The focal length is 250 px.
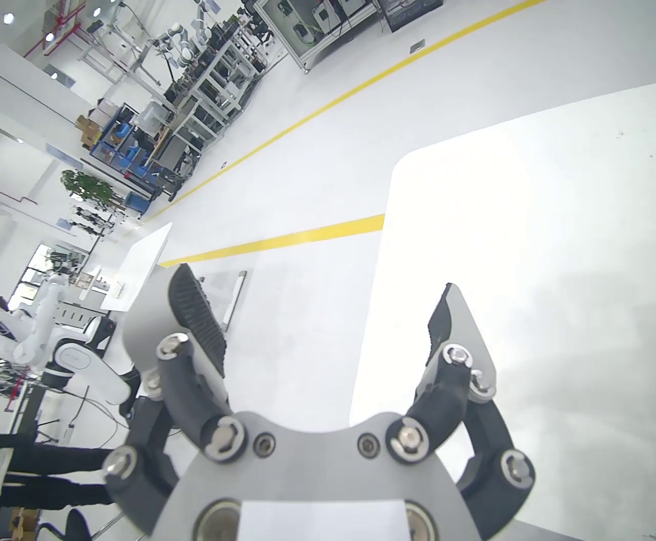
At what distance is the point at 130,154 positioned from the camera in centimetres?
445.7

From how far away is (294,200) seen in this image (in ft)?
6.298

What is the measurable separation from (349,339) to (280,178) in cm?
165.2

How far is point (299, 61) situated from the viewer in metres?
2.800

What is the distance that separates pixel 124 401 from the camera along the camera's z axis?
4.971 ft

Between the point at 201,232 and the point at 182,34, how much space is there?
3388 millimetres

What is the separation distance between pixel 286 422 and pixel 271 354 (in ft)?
1.220

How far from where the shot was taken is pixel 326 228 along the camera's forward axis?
1.566 m

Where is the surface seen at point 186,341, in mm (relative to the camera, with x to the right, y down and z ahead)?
(-45, 23, 81)

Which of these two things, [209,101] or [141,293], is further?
[209,101]

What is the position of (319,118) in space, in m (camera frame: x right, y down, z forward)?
(-0.002, -1.424, 2.217)

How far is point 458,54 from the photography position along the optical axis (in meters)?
1.445

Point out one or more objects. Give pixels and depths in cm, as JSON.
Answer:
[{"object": "floor", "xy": [307, 152], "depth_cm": 209.0}]

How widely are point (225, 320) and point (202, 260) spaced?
1.004m

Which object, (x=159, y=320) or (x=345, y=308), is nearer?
(x=159, y=320)

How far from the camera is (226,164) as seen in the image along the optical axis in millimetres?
3305

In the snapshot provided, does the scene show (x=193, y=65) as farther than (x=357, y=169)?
Yes

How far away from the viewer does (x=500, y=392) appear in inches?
11.48
